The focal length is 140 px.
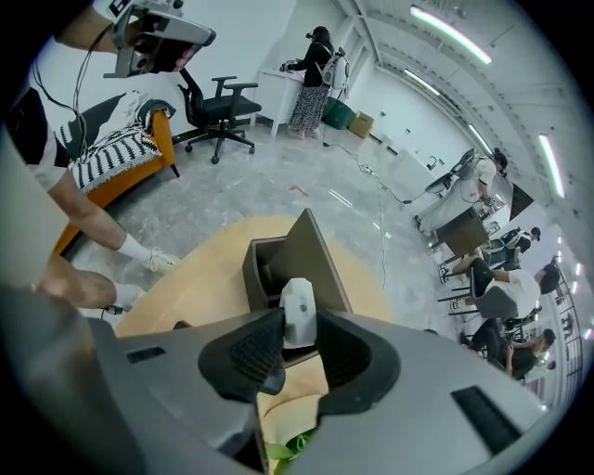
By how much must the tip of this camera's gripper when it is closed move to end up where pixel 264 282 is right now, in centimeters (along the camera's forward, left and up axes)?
(15.3, 6.1, -3.1)

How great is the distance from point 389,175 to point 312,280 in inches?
121.84

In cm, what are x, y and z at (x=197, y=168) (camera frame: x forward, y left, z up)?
(95.1, 85.5, 59.0)

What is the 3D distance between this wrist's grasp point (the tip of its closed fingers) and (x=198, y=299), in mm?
203

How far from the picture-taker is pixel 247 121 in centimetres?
164.3

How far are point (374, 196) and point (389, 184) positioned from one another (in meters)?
0.847

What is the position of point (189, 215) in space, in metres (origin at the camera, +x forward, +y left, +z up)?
(0.741, 0.683, 0.144)

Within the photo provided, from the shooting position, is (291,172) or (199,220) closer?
(199,220)

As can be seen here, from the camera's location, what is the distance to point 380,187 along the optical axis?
1.824 m

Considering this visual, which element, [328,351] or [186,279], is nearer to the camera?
[328,351]

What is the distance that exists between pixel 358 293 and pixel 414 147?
6354 mm

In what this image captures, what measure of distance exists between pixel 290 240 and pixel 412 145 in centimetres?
643.9

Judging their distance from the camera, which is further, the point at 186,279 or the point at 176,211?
the point at 176,211

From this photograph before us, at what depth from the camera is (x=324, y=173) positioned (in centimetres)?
147.1

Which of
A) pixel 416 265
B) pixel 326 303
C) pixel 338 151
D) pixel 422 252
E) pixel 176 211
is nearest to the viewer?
pixel 326 303

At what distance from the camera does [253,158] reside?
4.060 ft

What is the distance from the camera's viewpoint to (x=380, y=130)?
4.073 metres

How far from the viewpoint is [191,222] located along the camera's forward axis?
72.6 cm

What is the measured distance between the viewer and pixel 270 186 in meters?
1.082

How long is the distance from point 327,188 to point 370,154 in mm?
2430

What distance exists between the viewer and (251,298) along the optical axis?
20.8 cm

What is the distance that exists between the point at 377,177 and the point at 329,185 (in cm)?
123.1

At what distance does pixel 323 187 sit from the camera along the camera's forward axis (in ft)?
4.277

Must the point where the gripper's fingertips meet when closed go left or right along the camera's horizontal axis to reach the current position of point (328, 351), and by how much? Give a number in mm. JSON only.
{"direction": "right", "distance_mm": 27}

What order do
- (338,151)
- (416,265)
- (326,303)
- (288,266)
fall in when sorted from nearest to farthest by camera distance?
(326,303)
(288,266)
(416,265)
(338,151)

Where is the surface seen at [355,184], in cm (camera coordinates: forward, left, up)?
(157.0, -67.5, 66.1)

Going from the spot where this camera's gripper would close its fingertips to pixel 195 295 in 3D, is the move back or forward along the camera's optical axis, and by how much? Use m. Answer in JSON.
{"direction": "forward", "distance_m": 0.098}
